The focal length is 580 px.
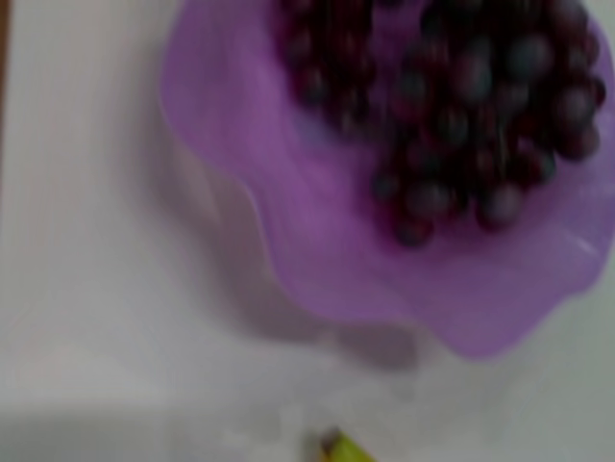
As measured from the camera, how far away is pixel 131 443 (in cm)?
22.3

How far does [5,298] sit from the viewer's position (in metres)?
0.221

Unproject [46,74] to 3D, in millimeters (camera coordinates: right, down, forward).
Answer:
(-113, -66, 248)

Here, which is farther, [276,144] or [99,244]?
[276,144]

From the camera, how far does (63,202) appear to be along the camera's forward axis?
237 millimetres

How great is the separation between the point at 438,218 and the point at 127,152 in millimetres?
144

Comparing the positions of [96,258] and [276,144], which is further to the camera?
[276,144]

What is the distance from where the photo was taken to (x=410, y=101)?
24.6 cm

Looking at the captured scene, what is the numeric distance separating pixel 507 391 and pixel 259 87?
0.634 ft

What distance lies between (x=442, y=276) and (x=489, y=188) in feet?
0.150

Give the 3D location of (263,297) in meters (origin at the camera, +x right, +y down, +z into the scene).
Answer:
(-0.022, 0.029, 0.258)

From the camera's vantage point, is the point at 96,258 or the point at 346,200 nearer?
the point at 96,258

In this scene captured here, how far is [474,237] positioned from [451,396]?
0.077 metres

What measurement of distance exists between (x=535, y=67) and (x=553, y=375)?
15.8 cm

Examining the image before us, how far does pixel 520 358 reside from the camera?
300mm

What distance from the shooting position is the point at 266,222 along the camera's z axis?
22.3 cm

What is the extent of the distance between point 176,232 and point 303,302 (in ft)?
0.237

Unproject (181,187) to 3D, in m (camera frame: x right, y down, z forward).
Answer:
(-0.059, -0.020, 0.257)

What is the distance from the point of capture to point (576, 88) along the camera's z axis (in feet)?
0.826

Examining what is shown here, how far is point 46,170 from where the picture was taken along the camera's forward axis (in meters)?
0.238

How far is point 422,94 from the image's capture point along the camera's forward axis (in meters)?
0.244
